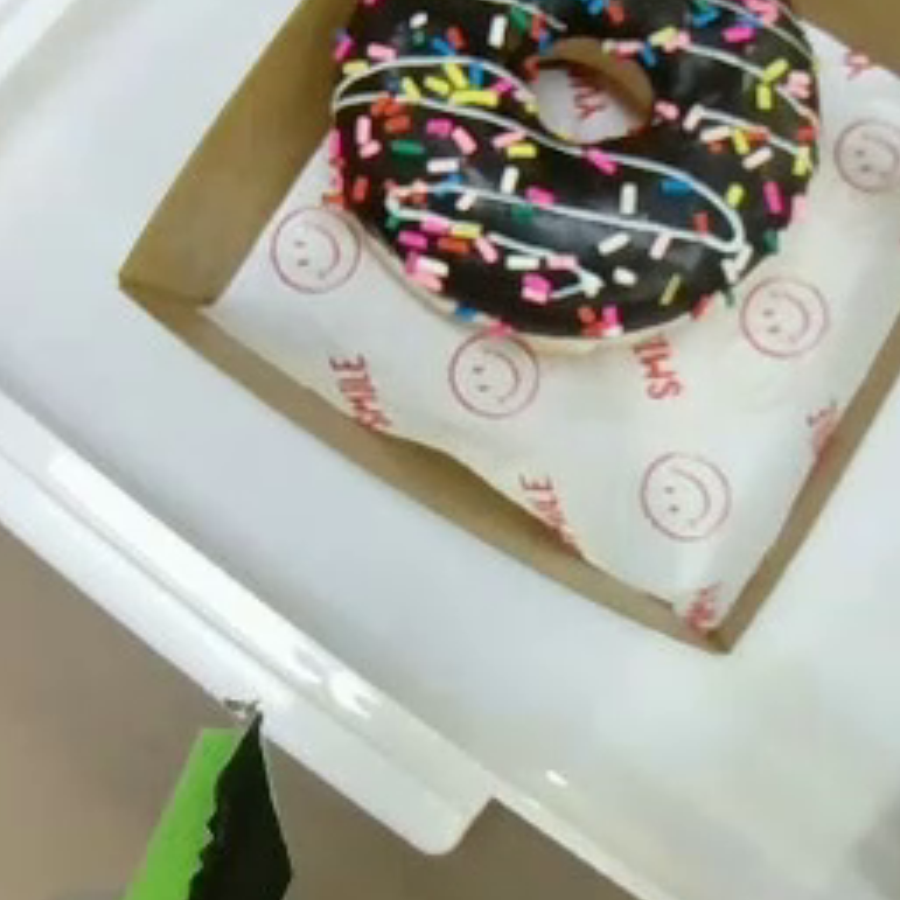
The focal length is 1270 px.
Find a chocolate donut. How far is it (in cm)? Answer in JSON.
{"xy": [551, 236], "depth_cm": 22.0}
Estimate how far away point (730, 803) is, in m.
0.240
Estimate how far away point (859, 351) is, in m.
0.247
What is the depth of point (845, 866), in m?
0.241
